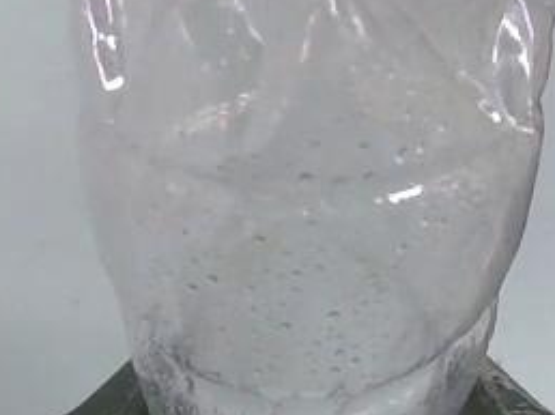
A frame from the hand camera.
Q1. At what distance from the camera does the surface at <35, 297> appear? Answer in a sentence.
A1. The camera is 32.5cm from the surface at <35, 297>.

Q2. What is the Euclidean distance between the surface at <207, 411> and the surface at <186, 299>? Tell me briefly.
A2. ~1.7cm

Q3. Find the depth of the surface at <149, 108>. Tell me briefly.
A3. Close to 9.2cm.

Q4. How far into the scene is the surface at <186, 299>, counting from the camera? Tell me briefly.
A4. 9.6cm from the camera.

Q5. Can you measure the surface at <35, 297> to the surface at <149, 108>? Answer in a sentence.
A5. The distance is about 25.0cm.

